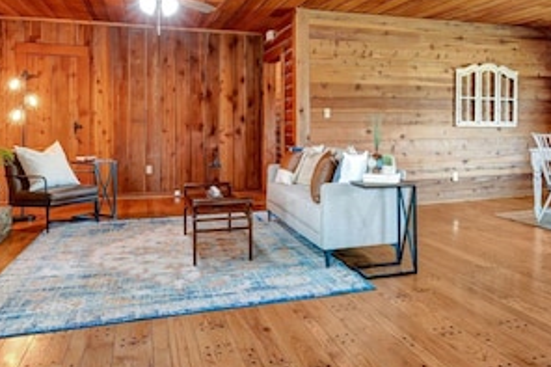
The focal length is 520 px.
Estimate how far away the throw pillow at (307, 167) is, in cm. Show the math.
Endpoints: (315, 145), (298, 184)
Actual size ~ 42.2 cm
Size in pixels = sqrt((315 - 298)**2 + (184 - 145)**2) = 43 px
Depth = focal length * actual size / size in pixels = 520 * 42.2 / 43 = 510.3 cm
